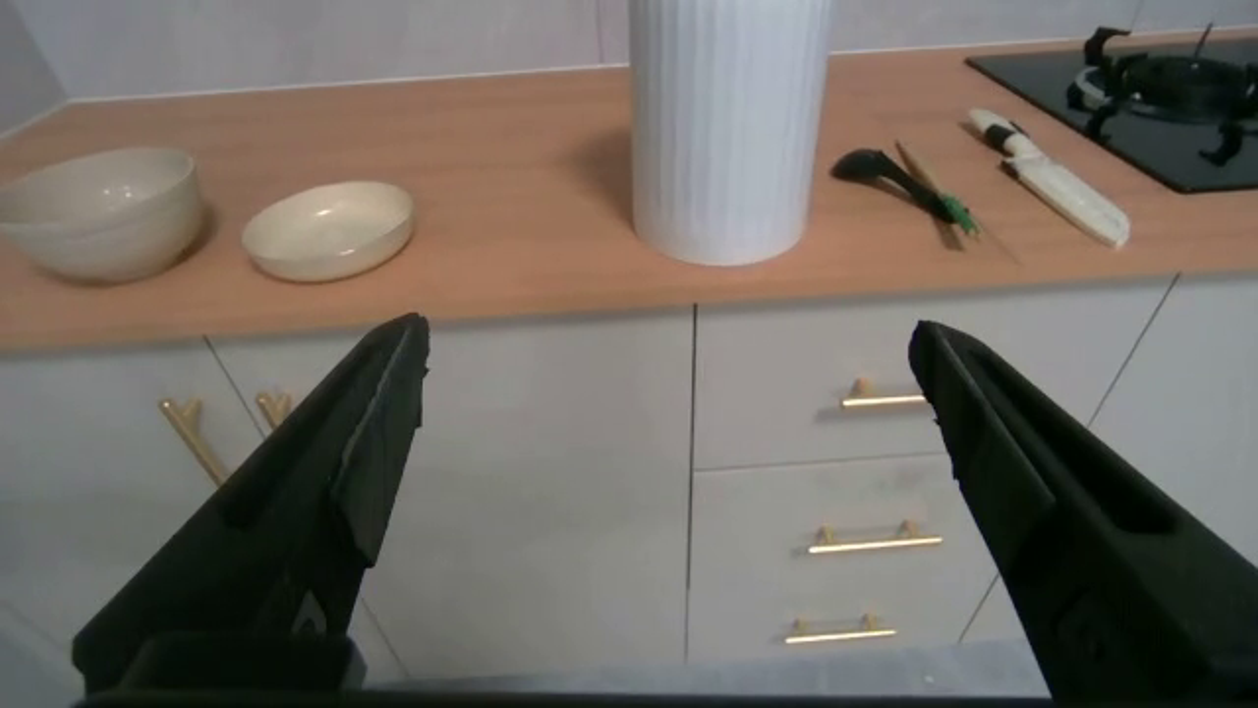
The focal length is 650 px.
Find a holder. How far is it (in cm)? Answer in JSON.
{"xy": [728, 122], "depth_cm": 41.2}
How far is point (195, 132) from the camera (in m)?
0.764
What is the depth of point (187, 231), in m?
0.512
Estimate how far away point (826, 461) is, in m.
0.636
